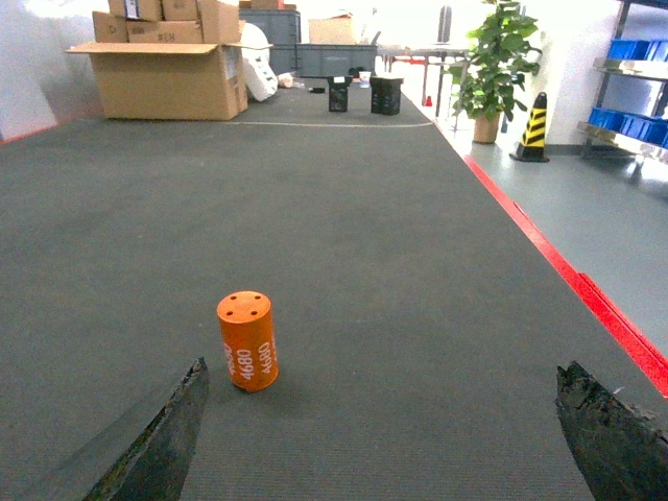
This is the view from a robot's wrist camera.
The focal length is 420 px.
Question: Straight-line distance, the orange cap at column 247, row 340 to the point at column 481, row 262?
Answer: about 37.4 cm

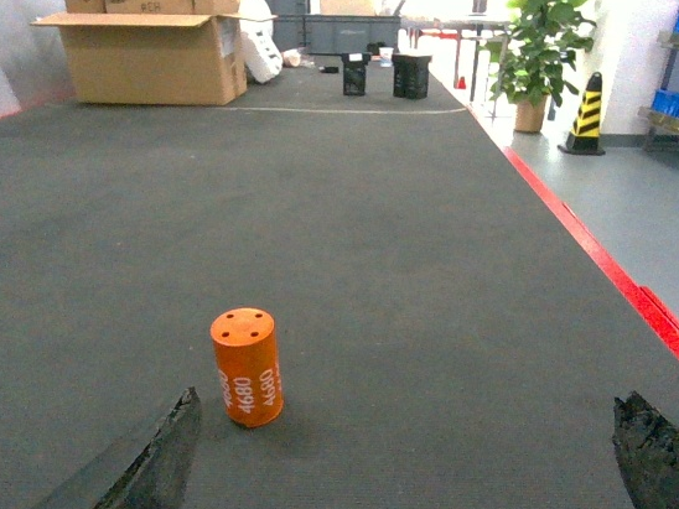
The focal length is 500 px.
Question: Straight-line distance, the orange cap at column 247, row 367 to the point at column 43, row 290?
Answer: about 34.1 cm

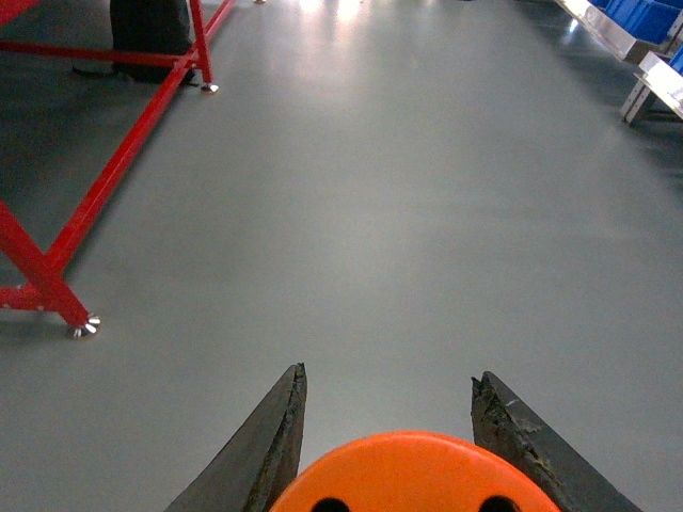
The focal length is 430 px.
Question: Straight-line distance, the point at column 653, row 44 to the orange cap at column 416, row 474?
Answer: about 269.4 cm

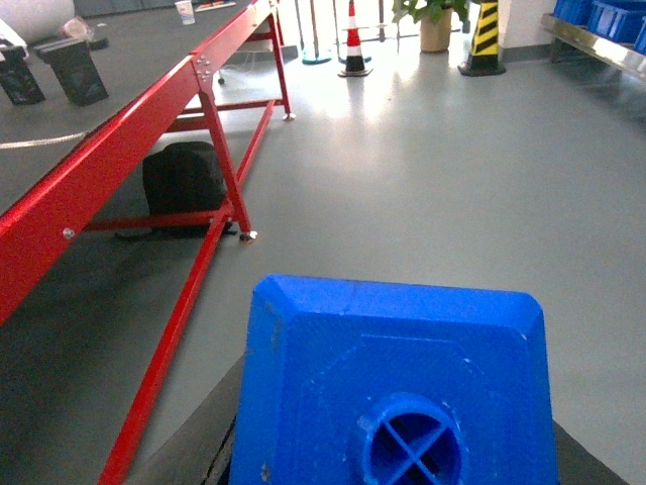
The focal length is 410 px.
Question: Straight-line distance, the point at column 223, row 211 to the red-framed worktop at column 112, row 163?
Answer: about 92.3 cm

